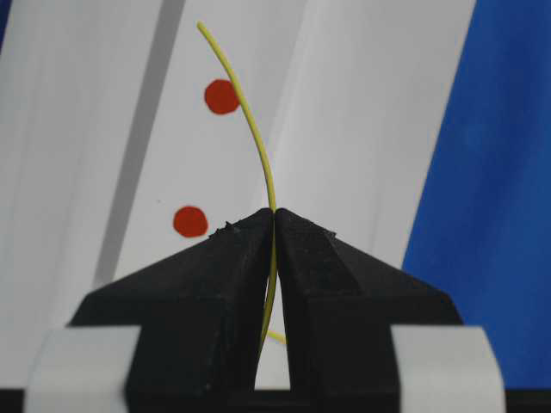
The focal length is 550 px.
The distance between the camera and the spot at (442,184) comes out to 11.6 inches.
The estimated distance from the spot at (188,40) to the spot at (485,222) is 7.2 inches.
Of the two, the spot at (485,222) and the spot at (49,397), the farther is the spot at (485,222).
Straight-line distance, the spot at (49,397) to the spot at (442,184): 10.3 inches.
